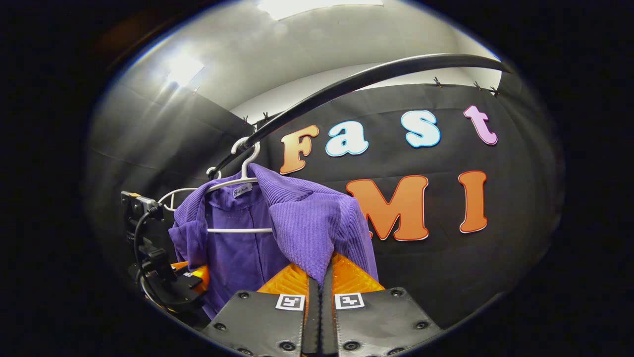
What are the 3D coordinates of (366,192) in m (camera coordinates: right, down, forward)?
(0.231, 0.054, 0.734)

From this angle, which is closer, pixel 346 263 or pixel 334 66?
pixel 346 263

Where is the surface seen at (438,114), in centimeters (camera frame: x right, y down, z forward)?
(66.2, -42.3, 62.0)

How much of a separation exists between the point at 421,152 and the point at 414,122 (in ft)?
0.669

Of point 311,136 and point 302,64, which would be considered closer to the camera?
point 311,136

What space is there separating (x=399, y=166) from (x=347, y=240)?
26.18 inches

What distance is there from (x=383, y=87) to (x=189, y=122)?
1309 mm

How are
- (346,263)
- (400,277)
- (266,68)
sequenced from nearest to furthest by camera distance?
1. (346,263)
2. (400,277)
3. (266,68)

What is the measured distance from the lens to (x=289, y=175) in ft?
3.146

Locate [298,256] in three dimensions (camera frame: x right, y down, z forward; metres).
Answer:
(-0.015, 0.064, 0.109)

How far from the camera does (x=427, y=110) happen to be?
0.659m

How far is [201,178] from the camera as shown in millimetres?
830

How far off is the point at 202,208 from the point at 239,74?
2.696 meters

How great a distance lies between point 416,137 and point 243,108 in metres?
2.627

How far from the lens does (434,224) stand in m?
0.548

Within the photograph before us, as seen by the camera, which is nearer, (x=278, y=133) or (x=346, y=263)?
(x=346, y=263)

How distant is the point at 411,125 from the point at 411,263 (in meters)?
0.780

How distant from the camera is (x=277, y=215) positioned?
5.61 inches

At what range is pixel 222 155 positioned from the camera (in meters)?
0.989

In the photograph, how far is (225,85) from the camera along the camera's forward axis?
1859 millimetres

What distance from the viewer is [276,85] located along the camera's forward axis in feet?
6.990

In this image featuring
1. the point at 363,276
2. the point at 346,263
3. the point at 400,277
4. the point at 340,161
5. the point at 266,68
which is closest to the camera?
the point at 363,276

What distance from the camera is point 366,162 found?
76.6cm
